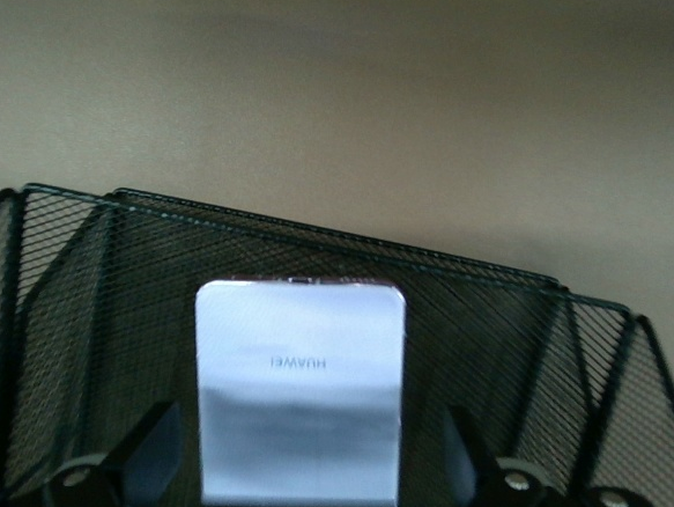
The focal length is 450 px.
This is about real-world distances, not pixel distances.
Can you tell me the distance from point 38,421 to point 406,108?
0.232 meters

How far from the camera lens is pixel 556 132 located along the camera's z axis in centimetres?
23.2

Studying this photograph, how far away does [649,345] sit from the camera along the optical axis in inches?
6.67

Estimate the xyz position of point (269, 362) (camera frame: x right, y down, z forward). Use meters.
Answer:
(-0.024, 0.039, 0.160)

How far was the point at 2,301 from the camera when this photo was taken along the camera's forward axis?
164 millimetres

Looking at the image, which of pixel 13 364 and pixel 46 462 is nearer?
pixel 13 364

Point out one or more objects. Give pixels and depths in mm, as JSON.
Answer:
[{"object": "pale phone", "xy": [301, 396], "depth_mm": 161}]

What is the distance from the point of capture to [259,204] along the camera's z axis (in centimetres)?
23.5

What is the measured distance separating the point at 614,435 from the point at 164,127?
0.279 m

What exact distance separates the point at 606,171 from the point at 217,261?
0.694 feet

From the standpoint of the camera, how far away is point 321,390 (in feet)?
0.528

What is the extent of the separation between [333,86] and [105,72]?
4.54 inches

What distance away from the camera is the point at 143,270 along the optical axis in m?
0.236

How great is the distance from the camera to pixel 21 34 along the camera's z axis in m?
0.224

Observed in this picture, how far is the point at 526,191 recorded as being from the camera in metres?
0.235

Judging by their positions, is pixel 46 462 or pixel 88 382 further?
pixel 88 382

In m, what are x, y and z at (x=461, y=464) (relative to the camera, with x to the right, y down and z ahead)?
(0.035, 0.059, 0.124)

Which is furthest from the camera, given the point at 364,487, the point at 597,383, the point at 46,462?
the point at 46,462
